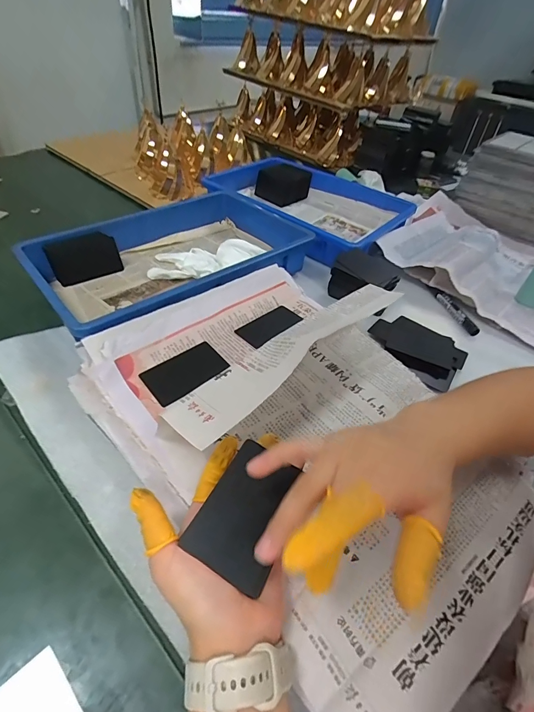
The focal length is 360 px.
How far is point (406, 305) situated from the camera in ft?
1.842

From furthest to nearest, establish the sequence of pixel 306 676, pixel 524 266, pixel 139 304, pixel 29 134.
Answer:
pixel 29 134, pixel 524 266, pixel 139 304, pixel 306 676

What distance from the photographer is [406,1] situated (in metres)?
0.819

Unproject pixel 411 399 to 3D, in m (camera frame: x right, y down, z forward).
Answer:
(0.153, 0.046, 0.380)

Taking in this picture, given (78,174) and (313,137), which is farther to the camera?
(313,137)

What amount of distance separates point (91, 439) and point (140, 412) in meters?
0.064

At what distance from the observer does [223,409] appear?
276 millimetres

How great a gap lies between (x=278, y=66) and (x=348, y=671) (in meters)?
1.284

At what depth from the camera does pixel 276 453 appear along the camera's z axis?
0.225 m

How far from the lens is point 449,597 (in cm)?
26.3

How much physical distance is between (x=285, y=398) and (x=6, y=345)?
0.326 m

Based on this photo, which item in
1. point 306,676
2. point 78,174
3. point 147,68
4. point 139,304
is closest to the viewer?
point 306,676

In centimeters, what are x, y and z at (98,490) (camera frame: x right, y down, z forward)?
(-15.5, 12.4, 33.1)

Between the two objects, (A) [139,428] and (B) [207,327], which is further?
(B) [207,327]

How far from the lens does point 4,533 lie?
299mm

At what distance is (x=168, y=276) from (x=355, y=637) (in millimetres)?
494

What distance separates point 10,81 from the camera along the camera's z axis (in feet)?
3.539

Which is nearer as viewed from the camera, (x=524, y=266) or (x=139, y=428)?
(x=139, y=428)

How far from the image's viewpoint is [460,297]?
54.4 cm

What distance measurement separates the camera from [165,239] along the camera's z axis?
0.636 meters

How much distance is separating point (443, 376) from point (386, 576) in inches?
10.58

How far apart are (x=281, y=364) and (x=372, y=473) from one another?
136 millimetres

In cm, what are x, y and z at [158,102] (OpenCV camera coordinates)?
(-48.5, -113.4, 160.9)
